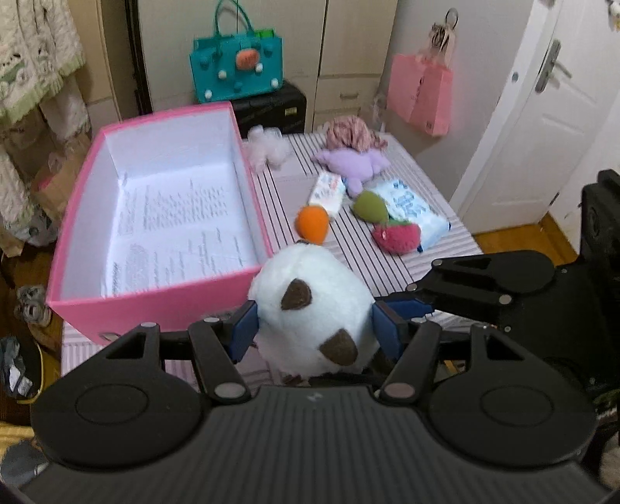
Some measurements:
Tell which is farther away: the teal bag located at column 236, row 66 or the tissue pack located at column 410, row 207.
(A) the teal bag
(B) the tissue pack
(A)
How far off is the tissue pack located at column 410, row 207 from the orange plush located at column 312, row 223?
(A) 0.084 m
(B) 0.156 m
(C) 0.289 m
(B)
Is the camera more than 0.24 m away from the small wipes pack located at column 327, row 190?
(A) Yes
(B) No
(A)
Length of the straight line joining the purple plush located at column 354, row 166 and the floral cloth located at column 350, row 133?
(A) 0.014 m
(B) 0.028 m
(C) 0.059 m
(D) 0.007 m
(C)
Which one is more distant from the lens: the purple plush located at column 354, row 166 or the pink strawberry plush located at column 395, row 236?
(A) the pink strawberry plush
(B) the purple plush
(B)
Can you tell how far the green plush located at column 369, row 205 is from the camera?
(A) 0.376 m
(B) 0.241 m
(A)
